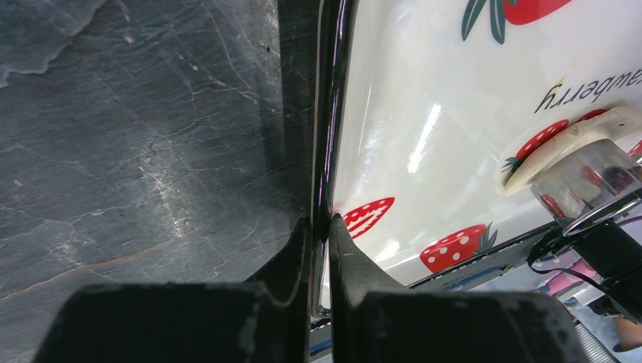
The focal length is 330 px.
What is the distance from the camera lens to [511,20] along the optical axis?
0.361 feet

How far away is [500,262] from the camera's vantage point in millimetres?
407

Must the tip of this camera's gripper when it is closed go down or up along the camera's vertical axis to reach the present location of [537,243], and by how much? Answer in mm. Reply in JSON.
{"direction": "down", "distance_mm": 59}

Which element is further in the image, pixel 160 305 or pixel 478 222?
pixel 478 222

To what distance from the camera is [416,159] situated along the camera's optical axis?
15.1cm

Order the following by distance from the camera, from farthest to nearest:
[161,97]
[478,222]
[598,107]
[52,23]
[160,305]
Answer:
[478,222] > [598,107] > [161,97] > [52,23] > [160,305]

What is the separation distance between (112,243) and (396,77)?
11.6 cm

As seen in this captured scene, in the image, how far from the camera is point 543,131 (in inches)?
7.21

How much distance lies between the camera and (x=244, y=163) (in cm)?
11.4

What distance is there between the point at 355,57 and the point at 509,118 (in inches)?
3.97

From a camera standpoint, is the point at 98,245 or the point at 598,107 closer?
the point at 98,245

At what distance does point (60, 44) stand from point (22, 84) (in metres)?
0.013

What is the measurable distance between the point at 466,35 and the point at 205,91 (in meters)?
0.085

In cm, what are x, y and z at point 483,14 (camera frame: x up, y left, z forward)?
(5.4, -5.0, 10.3)

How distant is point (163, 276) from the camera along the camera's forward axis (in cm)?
14.5

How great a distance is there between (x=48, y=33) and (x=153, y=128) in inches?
1.18

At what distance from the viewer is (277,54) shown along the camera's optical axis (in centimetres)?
8.9

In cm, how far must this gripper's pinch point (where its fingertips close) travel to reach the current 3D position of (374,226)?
4.7

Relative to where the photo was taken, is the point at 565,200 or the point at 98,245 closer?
the point at 98,245

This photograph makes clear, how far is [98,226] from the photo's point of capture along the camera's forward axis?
109mm

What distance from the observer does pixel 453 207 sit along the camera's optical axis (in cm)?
21.2

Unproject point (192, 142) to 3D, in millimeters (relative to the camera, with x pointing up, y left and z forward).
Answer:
(12, 41, 99)

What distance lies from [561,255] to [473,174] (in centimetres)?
39.9

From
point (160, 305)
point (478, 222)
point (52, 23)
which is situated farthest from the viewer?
point (478, 222)

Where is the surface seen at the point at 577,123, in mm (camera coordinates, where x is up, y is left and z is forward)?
(35, -148, 191)

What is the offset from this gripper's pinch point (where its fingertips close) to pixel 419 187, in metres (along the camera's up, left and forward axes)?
(0.016, -0.052, 0.025)

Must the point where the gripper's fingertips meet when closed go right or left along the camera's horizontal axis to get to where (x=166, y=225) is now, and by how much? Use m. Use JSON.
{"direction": "left", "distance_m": 0.057}
